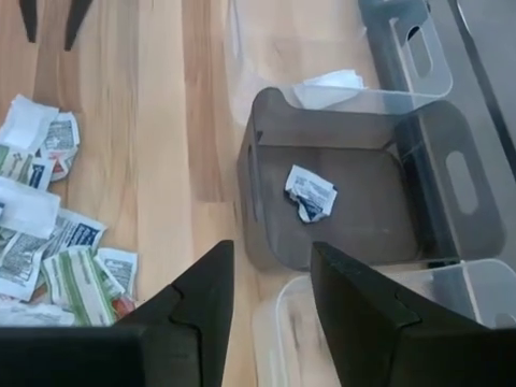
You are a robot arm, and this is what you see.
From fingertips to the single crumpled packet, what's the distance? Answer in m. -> My estimate: 0.208 metres.
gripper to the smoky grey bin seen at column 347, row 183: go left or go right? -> That's right.
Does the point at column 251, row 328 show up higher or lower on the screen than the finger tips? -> In the picture, the point at column 251, row 328 appears lower than the finger tips.
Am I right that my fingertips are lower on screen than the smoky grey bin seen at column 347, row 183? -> Yes.
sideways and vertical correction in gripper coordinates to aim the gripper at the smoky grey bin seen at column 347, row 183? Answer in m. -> Move 0.093 metres right and 0.054 metres down.
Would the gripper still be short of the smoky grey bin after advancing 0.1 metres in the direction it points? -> yes
